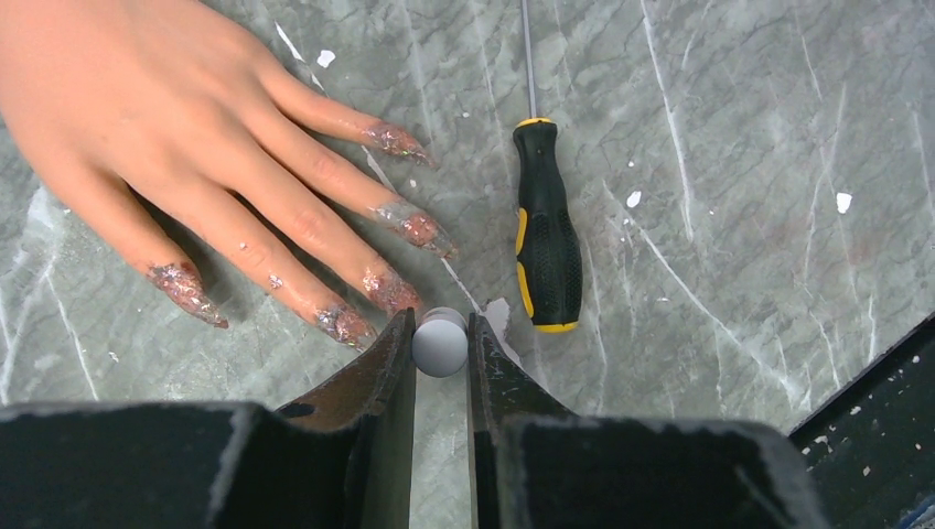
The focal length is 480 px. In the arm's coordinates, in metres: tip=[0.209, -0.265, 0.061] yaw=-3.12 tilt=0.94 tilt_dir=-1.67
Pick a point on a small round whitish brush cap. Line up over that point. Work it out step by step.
Small round whitish brush cap: pixel (440, 344)
Where the gripper would land: (446, 323)
Offset right in the picture ≈ -0.005 m
Offset up in the picture ≈ -0.004 m
Picture right, in the arm's axes = (cos(yaw), sin(yaw)) = (cos(-3.12), sin(-3.12)) = (-1.000, -0.022)
Picture up, in the arm's axes = (-sin(yaw), cos(yaw)) = (0.022, -1.000)
Move = offset right × picture right + offset up × picture up = -0.005 × (-1.000, -0.022) + (-0.004) × (0.022, -1.000) = (0.005, 0.004) m
New position = tip + move = (0.209, -0.265) + (0.005, 0.004) = (0.214, -0.261) m
Length of the move = √(0.005² + 0.004²) = 0.006 m
Already lined up (within 0.02 m)? 0.006 < 0.02, so yes
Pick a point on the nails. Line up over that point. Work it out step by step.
Nails: pixel (417, 227)
Where the gripper would land: (446, 323)
Offset right in the picture ≈ -0.008 m
Offset up in the picture ≈ 0.033 m
Picture right, in the arm's axes = (cos(yaw), sin(yaw)) = (cos(-3.12), sin(-3.12)) = (-1.000, -0.022)
Picture up, in the arm's axes = (-sin(yaw), cos(yaw)) = (0.022, -1.000)
Move = offset right × picture right + offset up × picture up = -0.008 × (-1.000, -0.022) + 0.033 × (0.022, -1.000) = (0.009, -0.033) m
New position = tip + move = (0.209, -0.265) + (0.009, -0.033) = (0.218, -0.298) m
Length of the move = √(0.009² + (-0.033)²) = 0.034 m
Already lined up (within 0.02 m)? 0.034 ≥ 0.02, so no
